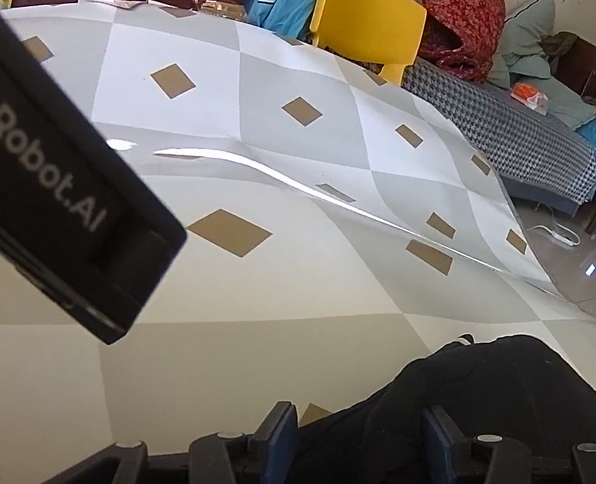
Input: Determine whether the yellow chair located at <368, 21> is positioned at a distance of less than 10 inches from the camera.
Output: no
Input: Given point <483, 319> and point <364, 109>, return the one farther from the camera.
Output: Looks like point <364, 109>.
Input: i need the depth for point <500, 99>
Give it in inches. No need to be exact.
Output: Its depth is about 53 inches.
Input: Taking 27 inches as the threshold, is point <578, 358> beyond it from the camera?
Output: no
